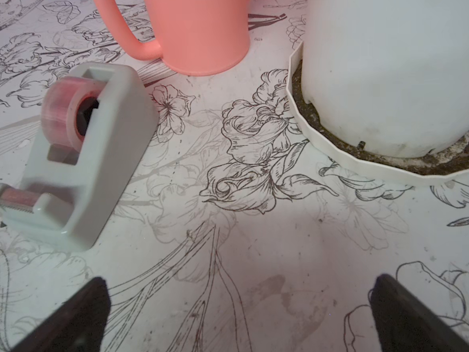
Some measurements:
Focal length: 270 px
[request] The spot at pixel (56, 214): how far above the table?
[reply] 35 mm
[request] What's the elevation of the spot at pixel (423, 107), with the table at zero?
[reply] 58 mm
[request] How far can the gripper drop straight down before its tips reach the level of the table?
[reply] 65 mm
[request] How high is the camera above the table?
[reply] 171 mm
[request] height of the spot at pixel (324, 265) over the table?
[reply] 0 mm
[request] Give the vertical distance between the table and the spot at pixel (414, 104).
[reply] 59 mm
